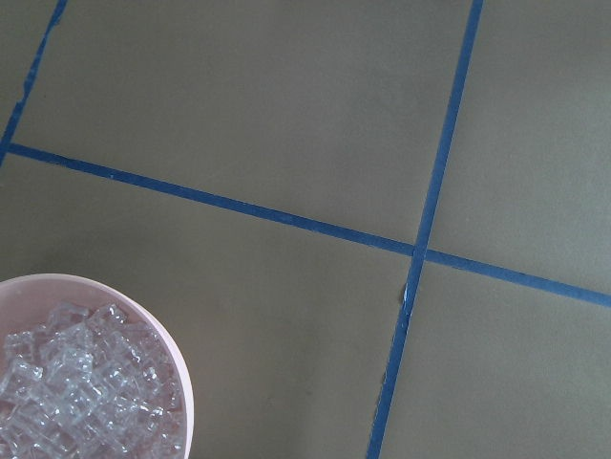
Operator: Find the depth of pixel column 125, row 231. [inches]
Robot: Depth: 15.8 inches.
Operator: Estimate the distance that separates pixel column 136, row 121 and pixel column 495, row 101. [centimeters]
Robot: approx 33.6 centimeters
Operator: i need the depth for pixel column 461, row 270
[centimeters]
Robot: The depth is 38.4 centimeters.
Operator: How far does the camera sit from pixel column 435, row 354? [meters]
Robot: 0.373 meters, roughly.
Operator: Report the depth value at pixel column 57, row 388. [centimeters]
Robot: Looks like 32.0 centimeters.
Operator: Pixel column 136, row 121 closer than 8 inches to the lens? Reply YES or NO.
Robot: NO.
